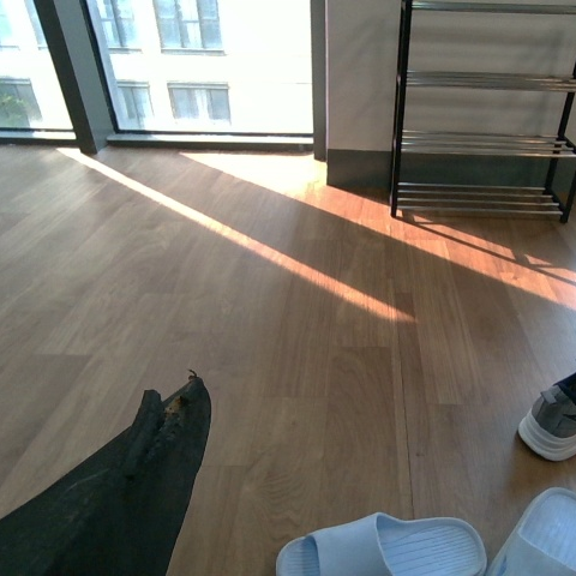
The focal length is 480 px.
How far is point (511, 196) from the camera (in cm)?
140.7
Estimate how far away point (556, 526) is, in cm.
54.2
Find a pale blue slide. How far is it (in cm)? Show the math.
Position in the image: (379, 545)
Edge pixels: (287, 544), (483, 544)
Apparent span = 483 - 287 = 196 px
Physical span ≈ 22.0 cm
Depth = focal length * physical span / apparent span = 480 * 22.0 / 196 = 53.9 cm
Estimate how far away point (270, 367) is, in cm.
79.9
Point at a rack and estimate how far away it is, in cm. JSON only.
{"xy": [409, 197], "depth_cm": 139.9}
